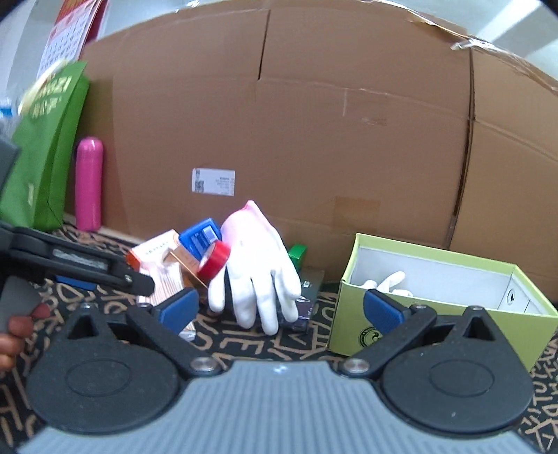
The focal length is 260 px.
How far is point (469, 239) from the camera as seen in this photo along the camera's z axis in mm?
337

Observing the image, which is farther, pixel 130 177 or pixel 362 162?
pixel 130 177

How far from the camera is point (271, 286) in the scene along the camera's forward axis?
0.27 meters

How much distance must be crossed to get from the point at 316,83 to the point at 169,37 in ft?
1.02

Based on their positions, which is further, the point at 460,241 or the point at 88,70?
the point at 88,70

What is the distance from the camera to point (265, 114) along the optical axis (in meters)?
0.36

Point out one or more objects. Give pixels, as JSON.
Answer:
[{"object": "green box", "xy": [435, 307]}]

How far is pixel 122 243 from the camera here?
42.4 centimetres

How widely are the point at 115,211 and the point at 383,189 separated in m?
0.53

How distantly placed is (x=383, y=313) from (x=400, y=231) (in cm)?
30.2

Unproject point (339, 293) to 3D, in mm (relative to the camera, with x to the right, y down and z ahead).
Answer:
(55, 58, 229)

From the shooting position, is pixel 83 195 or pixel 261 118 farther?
pixel 83 195

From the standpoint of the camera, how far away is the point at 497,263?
28.5 cm

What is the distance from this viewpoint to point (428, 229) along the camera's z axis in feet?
1.18

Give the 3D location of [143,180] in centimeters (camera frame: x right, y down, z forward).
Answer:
(-27.0, -9.9, 44.7)

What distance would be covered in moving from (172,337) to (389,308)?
86 mm

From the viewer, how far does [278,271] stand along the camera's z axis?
0.27 m

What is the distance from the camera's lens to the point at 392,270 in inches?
13.69
